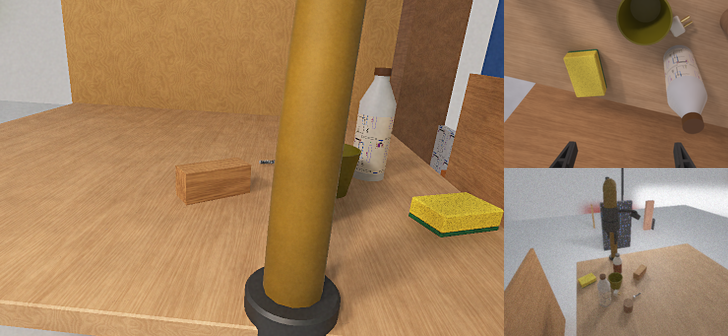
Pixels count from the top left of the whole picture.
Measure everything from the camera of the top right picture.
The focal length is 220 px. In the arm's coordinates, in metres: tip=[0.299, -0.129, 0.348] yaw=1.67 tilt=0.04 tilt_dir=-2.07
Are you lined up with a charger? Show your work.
Charger: at (678, 25)
Going straight down, the gripper lands at: (642, 12)
Offset right in the picture ~ 0.068 m
Offset up in the picture ~ -0.015 m
Picture right, in the arm's axes = (cos(yaw), sin(yaw)) = (cos(1.67), sin(1.67)) = (-0.099, 0.995)
Picture up, in the arm's axes = (-sin(yaw), cos(yaw)) = (-0.995, -0.099)
Move = offset right * picture right + offset up * picture up = 0.068 * (-0.099, 0.995) + (-0.015) * (-0.995, -0.099) = (0.008, 0.069) m
New position = tip + move = (0.299, -0.129) + (0.008, 0.069) = (0.307, -0.060) m
Length of the move = sqrt(0.008**2 + 0.069**2) = 0.069 m
Lined up (within 0.02 m)? 0.069 >= 0.02, so no
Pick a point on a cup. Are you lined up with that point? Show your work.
Cup: at (644, 20)
Going straight down, the gripper lands at: (642, 12)
Offset right in the picture ~ 0.004 m
Offset up in the picture ~ -0.017 m
Picture right, in the arm's axes = (cos(yaw), sin(yaw)) = (cos(1.67), sin(1.67)) = (-0.099, 0.995)
Picture up, in the arm's axes = (-sin(yaw), cos(yaw)) = (-0.995, -0.099)
Move = offset right * picture right + offset up * picture up = 0.004 * (-0.099, 0.995) + (-0.017) * (-0.995, -0.099) = (0.017, 0.006) m
New position = tip + move = (0.299, -0.129) + (0.017, 0.006) = (0.316, -0.123) m
Length of the move = sqrt(0.017**2 + 0.006**2) = 0.018 m
Lined up (within 0.02 m)? 0.018 < 0.02, so yes
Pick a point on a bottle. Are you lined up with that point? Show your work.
Bottle: at (685, 87)
Going straight down, the gripper lands at: (642, 12)
Offset right in the picture ~ 0.071 m
Offset up in the picture ~ -0.071 m
Picture right, in the arm's axes = (cos(yaw), sin(yaw)) = (cos(1.67), sin(1.67)) = (-0.099, 0.995)
Picture up, in the arm's axes = (-sin(yaw), cos(yaw)) = (-0.995, -0.099)
Move = offset right * picture right + offset up * picture up = 0.071 * (-0.099, 0.995) + (-0.071) * (-0.995, -0.099) = (0.064, 0.078) m
New position = tip + move = (0.299, -0.129) + (0.064, 0.078) = (0.363, -0.051) m
Length of the move = sqrt(0.064**2 + 0.078**2) = 0.101 m
Lined up (within 0.02 m)? 0.101 >= 0.02, so no
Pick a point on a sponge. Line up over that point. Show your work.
Sponge: at (586, 72)
Going straight down, the gripper lands at: (642, 12)
Offset right in the picture ~ -0.119 m
Offset up in the picture ~ -0.122 m
Picture right, in the arm's axes = (cos(yaw), sin(yaw)) = (cos(1.67), sin(1.67)) = (-0.099, 0.995)
Picture up, in the arm's axes = (-sin(yaw), cos(yaw)) = (-0.995, -0.099)
Move = offset right * picture right + offset up * picture up = -0.119 * (-0.099, 0.995) + (-0.122) * (-0.995, -0.099) = (0.133, -0.106) m
New position = tip + move = (0.299, -0.129) + (0.133, -0.106) = (0.432, -0.235) m
Length of the move = sqrt(0.133**2 + (-0.106)**2) = 0.170 m
Lined up before moving (within 0.02 m)? 0.170 >= 0.02, so no
